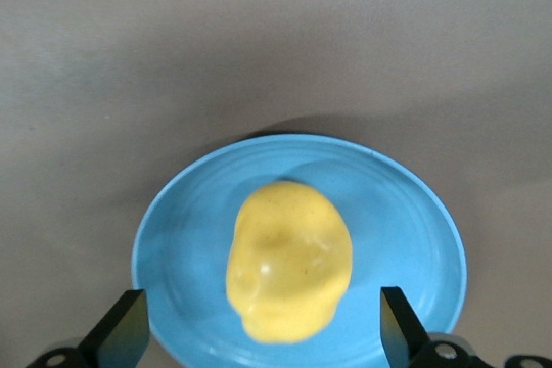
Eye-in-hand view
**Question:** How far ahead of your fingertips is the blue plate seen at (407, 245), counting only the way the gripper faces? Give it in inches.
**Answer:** approximately 3.0 in

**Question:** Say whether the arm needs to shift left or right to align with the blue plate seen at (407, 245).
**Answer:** right

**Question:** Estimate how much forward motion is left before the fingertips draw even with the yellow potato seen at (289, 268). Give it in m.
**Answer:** approximately 0.032 m

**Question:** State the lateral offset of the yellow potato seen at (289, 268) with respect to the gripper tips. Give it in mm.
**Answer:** right: 11 mm

